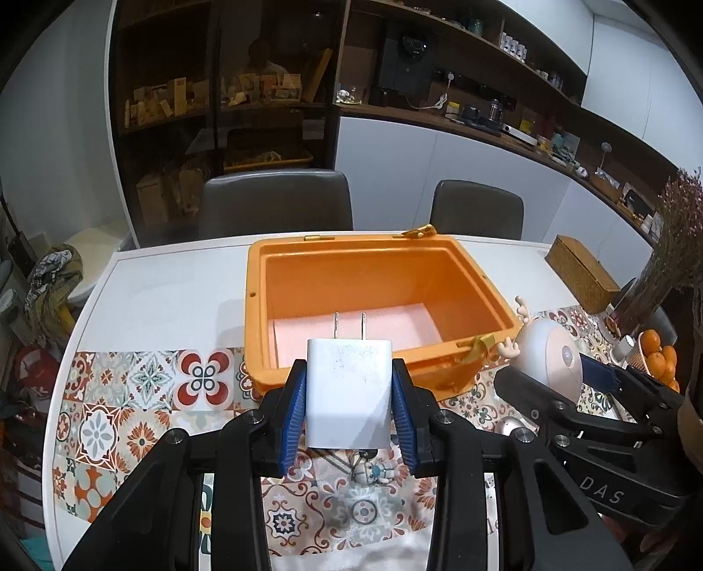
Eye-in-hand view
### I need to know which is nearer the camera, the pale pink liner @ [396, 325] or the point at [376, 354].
point at [376, 354]

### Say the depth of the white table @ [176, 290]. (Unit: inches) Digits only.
17.2

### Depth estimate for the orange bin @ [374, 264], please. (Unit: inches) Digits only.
14.7

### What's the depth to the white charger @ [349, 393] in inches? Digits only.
4.0

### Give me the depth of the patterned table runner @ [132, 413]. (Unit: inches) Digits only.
10.4

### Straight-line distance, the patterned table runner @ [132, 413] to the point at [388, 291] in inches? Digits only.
17.2

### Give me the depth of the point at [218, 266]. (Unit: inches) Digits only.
19.5

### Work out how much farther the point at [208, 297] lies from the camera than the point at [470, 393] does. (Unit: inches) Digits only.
2.9

